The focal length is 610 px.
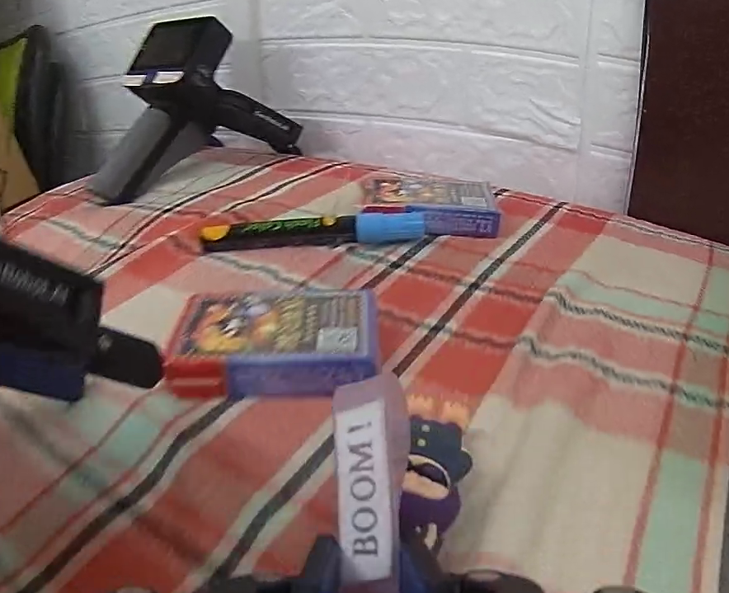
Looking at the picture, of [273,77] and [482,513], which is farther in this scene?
[273,77]

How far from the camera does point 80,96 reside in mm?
746

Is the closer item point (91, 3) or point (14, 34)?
point (91, 3)

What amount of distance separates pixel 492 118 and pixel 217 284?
0.940 feet

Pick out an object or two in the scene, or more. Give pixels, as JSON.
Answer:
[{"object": "small dark purple figure charm", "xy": [439, 479]}, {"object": "clear keychain tag", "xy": [369, 491]}]

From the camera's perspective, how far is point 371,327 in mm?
258

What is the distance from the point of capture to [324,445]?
0.218m

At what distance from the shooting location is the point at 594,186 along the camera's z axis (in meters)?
0.470

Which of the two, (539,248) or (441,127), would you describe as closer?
(539,248)

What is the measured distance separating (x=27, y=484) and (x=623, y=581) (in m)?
0.211

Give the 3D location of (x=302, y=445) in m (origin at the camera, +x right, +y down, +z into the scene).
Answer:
(-0.023, 0.054, 0.219)

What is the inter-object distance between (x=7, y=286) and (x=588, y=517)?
180mm

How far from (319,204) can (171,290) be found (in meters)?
0.147

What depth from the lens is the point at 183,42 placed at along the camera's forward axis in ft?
1.594

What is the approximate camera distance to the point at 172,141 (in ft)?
1.700

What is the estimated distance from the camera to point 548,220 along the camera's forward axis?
16.54 inches

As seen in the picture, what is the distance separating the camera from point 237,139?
2.013 feet

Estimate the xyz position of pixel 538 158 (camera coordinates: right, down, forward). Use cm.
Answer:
(14.1, -11.8, 48.9)
